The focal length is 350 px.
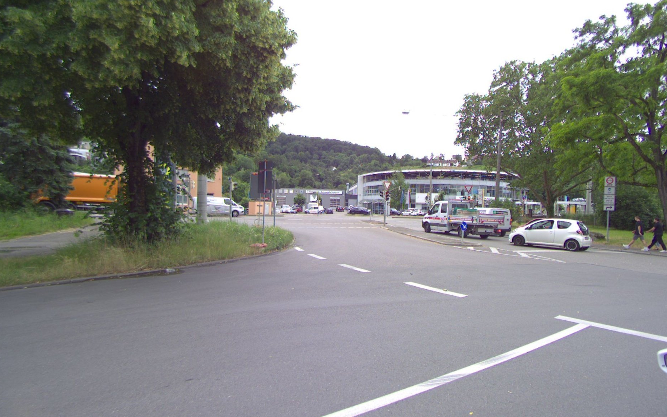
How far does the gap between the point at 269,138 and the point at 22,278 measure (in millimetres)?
9031

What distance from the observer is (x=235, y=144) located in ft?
39.7

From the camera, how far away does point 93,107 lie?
11330mm

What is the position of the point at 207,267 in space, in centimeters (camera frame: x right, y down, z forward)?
(-328, 147, 918)

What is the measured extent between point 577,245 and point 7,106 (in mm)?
23010

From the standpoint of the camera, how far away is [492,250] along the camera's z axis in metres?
13.6

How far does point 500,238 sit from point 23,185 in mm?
27635

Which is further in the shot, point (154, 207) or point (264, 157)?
point (264, 157)

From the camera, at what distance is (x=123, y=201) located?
10.9 metres

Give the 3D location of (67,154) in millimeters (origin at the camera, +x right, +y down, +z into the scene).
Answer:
(-16200, -3171, 21466)

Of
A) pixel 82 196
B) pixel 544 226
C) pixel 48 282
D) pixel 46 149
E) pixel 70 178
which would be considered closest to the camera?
pixel 48 282

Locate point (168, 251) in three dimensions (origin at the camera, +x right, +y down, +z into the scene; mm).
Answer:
(-4621, 1166, 9841)

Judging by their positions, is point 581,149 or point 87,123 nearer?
point 87,123

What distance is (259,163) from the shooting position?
14323mm

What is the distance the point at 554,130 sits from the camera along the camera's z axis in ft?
74.5

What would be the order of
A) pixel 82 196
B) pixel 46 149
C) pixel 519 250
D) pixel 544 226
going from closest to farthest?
1. pixel 519 250
2. pixel 544 226
3. pixel 46 149
4. pixel 82 196

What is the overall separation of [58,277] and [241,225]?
10590 millimetres

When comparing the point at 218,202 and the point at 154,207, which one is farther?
the point at 218,202

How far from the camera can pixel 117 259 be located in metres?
8.57

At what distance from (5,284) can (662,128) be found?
2733cm

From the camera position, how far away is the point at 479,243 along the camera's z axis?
1635cm

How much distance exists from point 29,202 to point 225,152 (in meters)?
15.7

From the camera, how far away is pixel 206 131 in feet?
41.1
